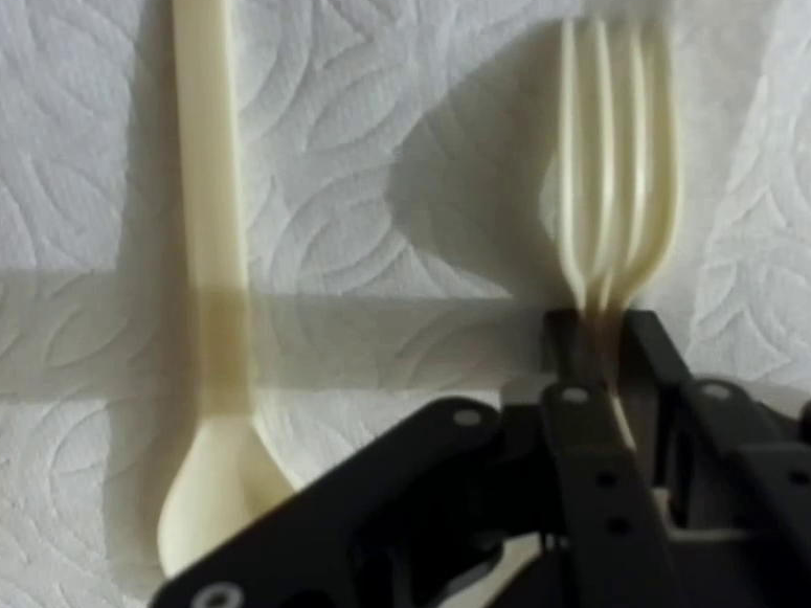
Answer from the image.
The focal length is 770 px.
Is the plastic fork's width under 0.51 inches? no
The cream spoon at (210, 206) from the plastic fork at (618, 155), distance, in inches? about 3.2 inches
